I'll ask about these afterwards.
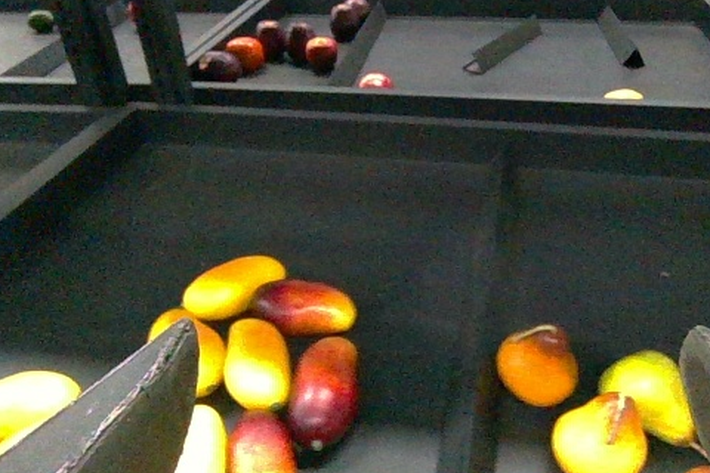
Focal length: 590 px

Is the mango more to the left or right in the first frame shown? Left
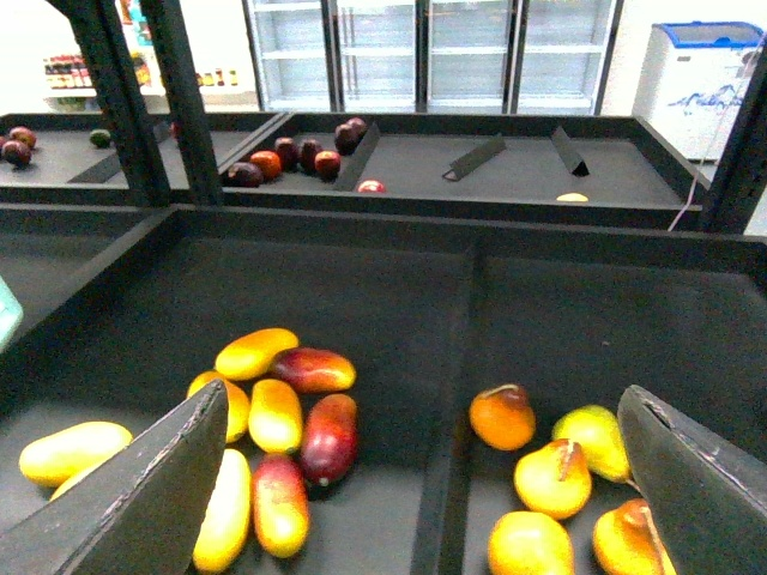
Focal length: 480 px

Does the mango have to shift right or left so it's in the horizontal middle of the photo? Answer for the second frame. Right
